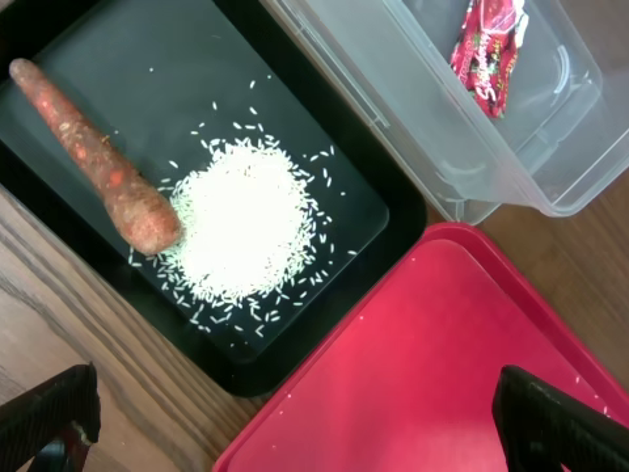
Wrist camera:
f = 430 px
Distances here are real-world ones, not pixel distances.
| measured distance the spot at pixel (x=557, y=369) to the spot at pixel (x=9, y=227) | 447 millimetres. |
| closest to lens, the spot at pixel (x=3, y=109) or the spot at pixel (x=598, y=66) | The spot at pixel (x=3, y=109). |
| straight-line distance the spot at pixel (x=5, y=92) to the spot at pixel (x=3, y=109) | 11 millimetres. |
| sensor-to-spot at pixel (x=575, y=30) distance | 351 millimetres. |
